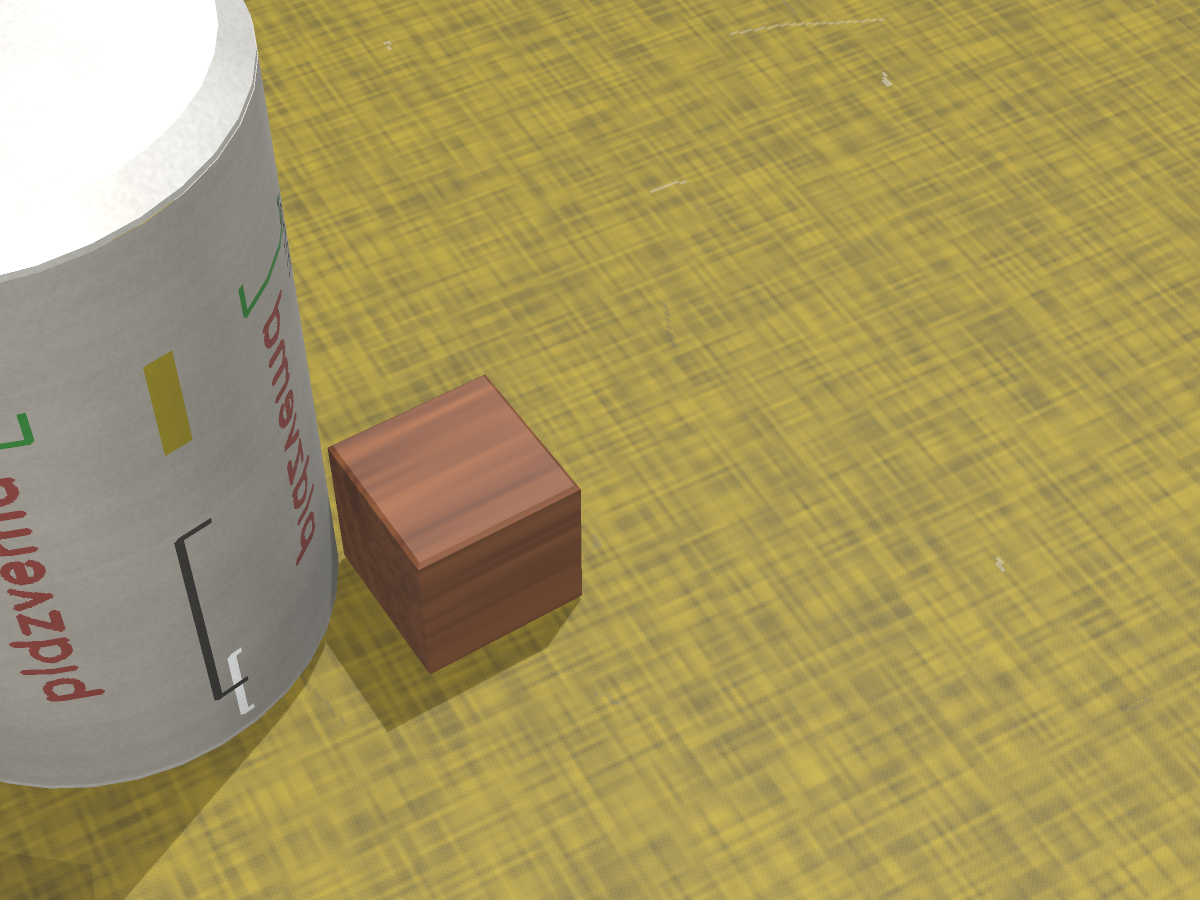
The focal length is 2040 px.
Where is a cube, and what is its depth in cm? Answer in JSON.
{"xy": [458, 521], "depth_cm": 29.9}
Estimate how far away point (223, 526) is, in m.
0.27
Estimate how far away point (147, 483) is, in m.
0.26
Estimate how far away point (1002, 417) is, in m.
0.35
